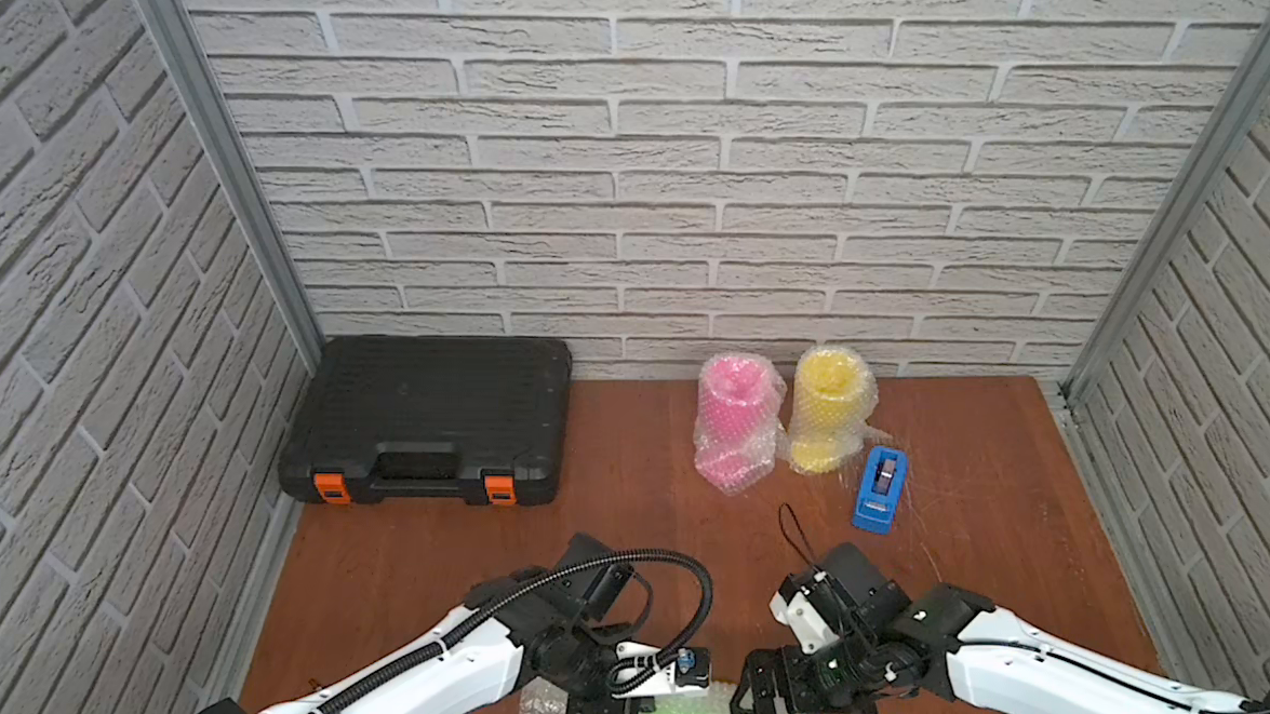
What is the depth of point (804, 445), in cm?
112.7
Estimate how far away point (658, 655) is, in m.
0.71
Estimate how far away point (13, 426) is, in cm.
65.5
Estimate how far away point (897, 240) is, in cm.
107.6
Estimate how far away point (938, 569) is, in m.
1.02
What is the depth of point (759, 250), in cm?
108.8
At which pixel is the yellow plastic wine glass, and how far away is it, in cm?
(830, 385), 105.6 cm
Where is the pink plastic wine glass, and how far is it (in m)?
(737, 399), 0.979 m
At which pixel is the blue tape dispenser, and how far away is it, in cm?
(879, 498), 105.2 cm
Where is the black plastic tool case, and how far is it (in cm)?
(398, 414), 110.5 cm
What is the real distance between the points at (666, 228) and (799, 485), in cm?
40.1
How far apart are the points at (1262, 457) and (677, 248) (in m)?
0.74
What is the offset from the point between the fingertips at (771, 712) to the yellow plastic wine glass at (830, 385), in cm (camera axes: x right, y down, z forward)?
11.2, -36.7, 23.4
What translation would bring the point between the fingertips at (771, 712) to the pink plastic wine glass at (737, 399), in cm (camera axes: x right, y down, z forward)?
-2.1, -34.2, 15.6
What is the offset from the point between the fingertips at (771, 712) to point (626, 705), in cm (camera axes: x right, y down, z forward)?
-14.7, -3.9, -10.4
